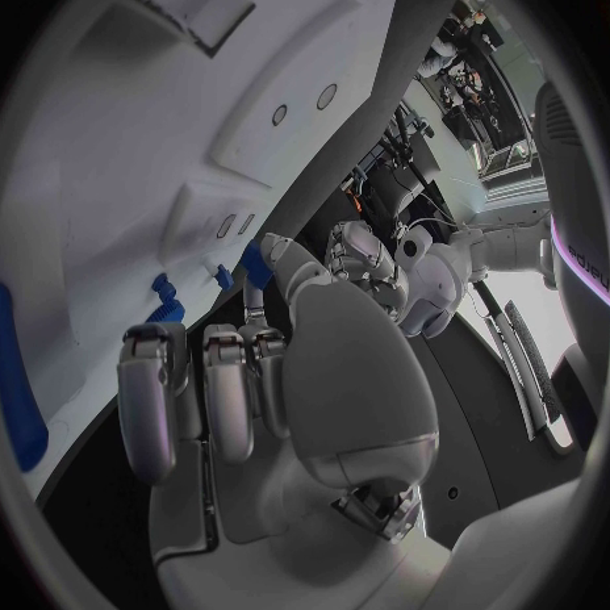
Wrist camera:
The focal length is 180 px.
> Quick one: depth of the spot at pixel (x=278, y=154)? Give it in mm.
Approximately 124 mm.
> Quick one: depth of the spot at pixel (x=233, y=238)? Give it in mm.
Approximately 177 mm.
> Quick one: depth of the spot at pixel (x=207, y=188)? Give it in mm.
Approximately 91 mm.
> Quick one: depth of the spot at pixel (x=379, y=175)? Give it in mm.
Approximately 1383 mm.
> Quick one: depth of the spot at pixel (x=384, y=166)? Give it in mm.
Approximately 1308 mm.
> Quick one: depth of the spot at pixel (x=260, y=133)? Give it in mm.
Approximately 87 mm.
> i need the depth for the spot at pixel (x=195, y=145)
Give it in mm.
Approximately 62 mm.
